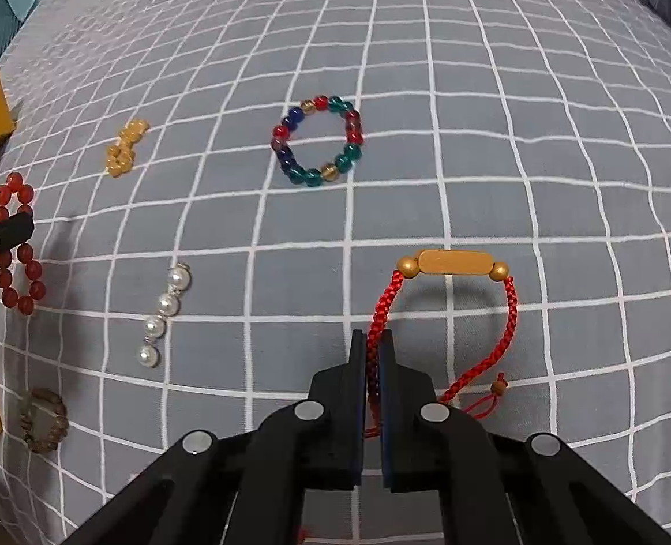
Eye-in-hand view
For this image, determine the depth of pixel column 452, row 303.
Estimated at 16.2 centimetres.
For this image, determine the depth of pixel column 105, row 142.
Estimated at 24.8 centimetres.
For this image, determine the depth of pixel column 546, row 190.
Estimated at 17.2 centimetres.
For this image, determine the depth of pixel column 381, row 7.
Estimated at 26.9 centimetres.
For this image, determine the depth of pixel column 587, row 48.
Estimated at 21.6 centimetres.
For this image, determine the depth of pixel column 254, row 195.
Estimated at 19.9 centimetres.
